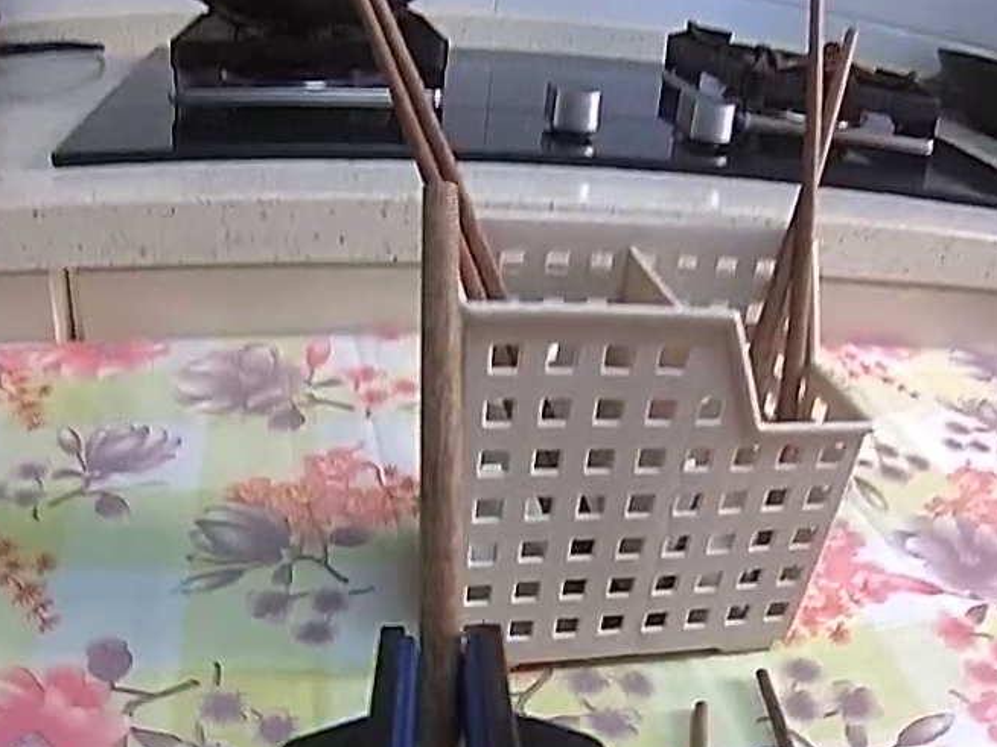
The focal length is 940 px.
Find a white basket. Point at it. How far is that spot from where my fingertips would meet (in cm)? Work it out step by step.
Where the fingertips would meet: pixel (440, 672), depth ~ 13.1 cm
White basket: pixel (644, 514), depth ~ 30.5 cm
Forward = object depth - fingertip depth = 30.5 - 13.1 = 17.4 cm
Right of the fingertips ~ 6.7 cm
Down from the fingertips ~ -0.6 cm
Straight-line distance = sqrt(forward**2 + right**2 + down**2) = sqrt(17.4**2 + 6.7**2 + (-0.6)**2) = 18.7 cm
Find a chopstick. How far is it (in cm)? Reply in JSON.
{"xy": [408, 89], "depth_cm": 31.3}
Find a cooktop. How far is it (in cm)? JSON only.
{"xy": [492, 102], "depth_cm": 72.2}
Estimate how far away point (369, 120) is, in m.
0.649
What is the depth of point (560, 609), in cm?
32.4
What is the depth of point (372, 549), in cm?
39.8
